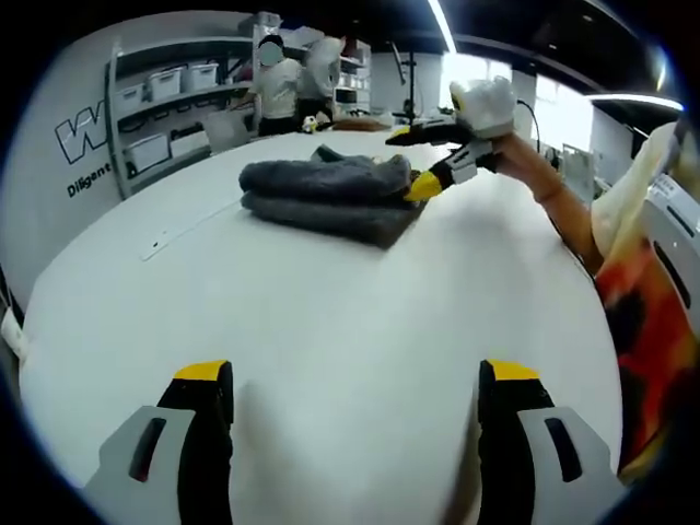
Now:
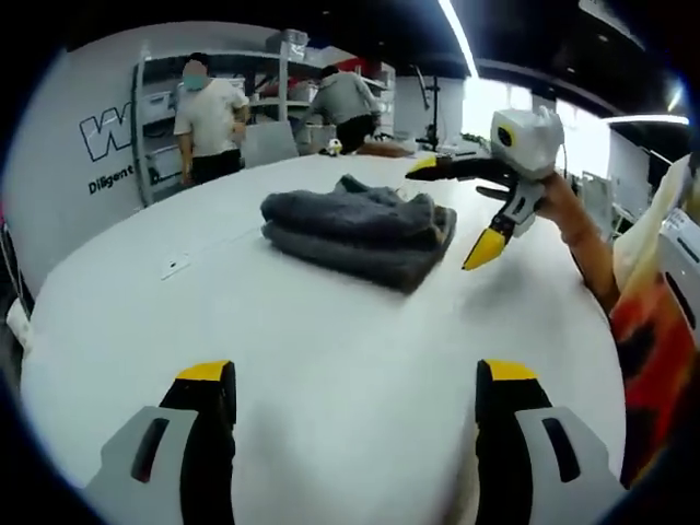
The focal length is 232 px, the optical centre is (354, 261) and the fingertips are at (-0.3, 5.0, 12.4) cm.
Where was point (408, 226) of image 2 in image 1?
[383, 186]
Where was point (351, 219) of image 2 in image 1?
[327, 181]
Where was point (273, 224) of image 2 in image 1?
[252, 194]
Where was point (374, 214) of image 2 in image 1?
[349, 175]
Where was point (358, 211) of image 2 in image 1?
[333, 173]
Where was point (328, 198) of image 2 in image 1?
[304, 163]
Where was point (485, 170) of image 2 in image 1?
[452, 134]
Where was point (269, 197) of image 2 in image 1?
[247, 167]
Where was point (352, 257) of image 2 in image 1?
[328, 216]
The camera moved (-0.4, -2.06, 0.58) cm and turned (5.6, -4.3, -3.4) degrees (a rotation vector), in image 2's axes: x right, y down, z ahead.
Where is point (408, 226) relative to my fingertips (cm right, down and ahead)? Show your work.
Match in image 1: (383, 186)
Lens distortion: too large to triangulate
Depth ≈ 25.0 cm
Right of the camera ≈ 6.0 cm
Down from the camera ≈ -3.9 cm
From the fingertips = (right, down, depth) − fingertips = (6.0, -3.9, 25.0) − (-0.3, 5.0, 12.4) = (6.3, -8.9, 12.6) cm
Between the fingers? no
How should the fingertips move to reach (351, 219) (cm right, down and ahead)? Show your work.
Match in image 1: (327, 181)
Lens distortion: too large to triangulate
Depth ≈ 26.3 cm
Right of the camera = (x − centre x) × depth / focal length = (351 − 354) × 26.3 / 232 = -0.3 cm
Down from the camera = (y − centre y) × depth / focal length = (219 − 261) × 26.3 / 232 = -4.8 cm
From the fingertips = (right, down, depth) − fingertips = (-0.3, -4.8, 26.3) − (-0.3, 5.0, 12.4) = (0.0, -9.8, 13.9) cm
Between the fingers? no
